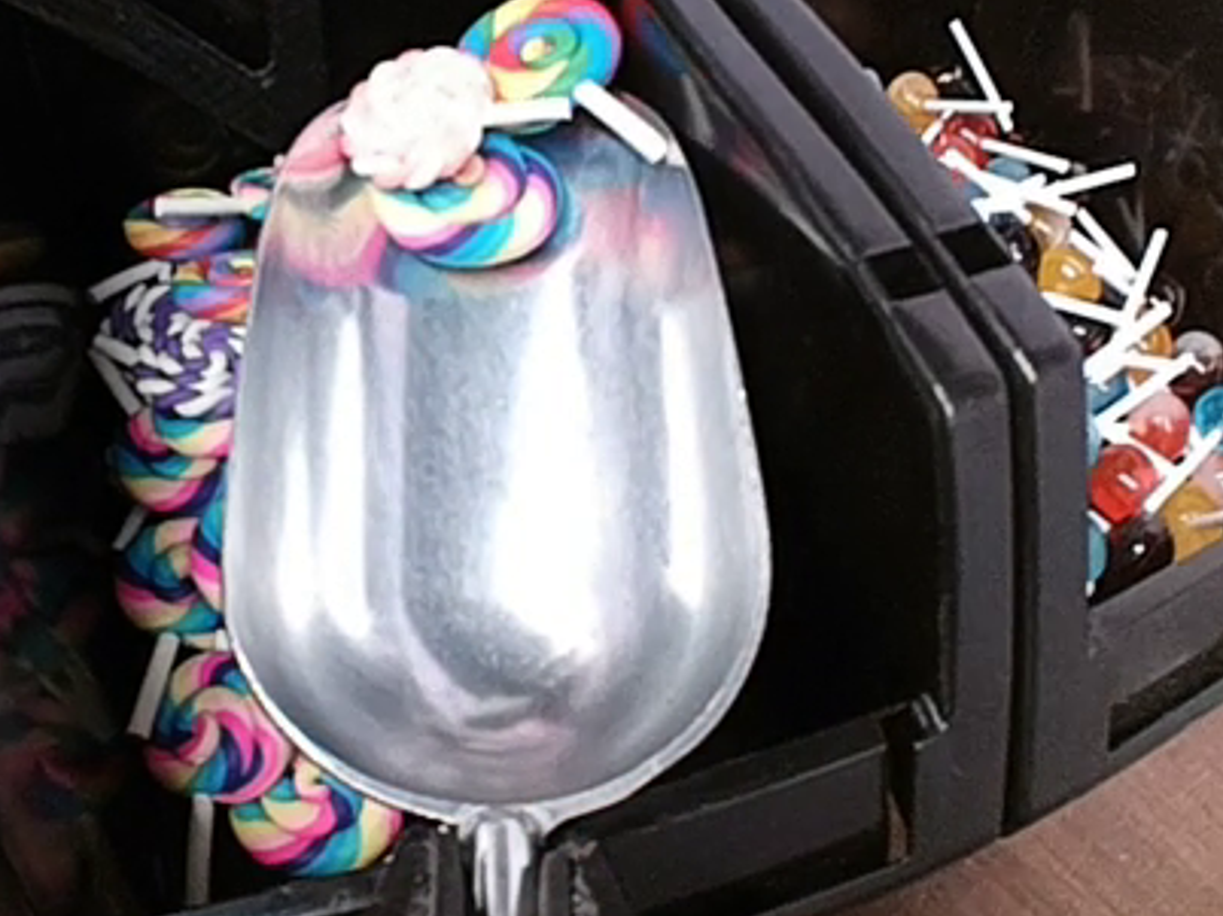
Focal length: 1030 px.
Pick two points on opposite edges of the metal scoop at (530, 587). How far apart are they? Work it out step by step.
Actual size ≈ 5.5 cm
Endpoints: (226, 587), (768, 587)
Size in the image = 768 - 226 = 542 px
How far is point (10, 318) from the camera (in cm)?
14.2
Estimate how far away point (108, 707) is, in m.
0.133
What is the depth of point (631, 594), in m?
0.106
